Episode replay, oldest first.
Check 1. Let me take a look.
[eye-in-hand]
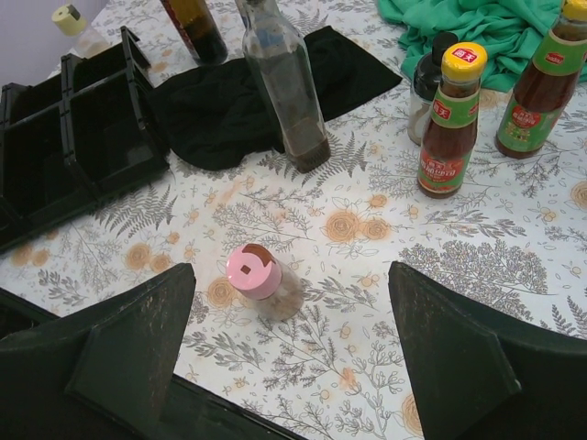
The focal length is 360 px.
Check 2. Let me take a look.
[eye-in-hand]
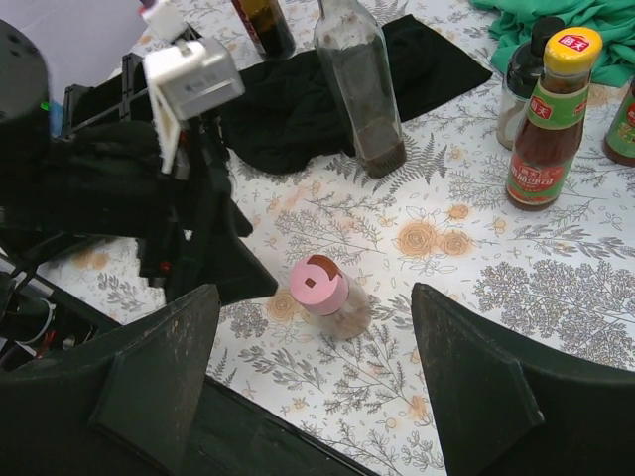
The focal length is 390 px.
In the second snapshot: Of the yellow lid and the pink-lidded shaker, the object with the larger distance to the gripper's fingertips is the yellow lid.
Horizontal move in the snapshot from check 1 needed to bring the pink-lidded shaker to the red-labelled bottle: right.
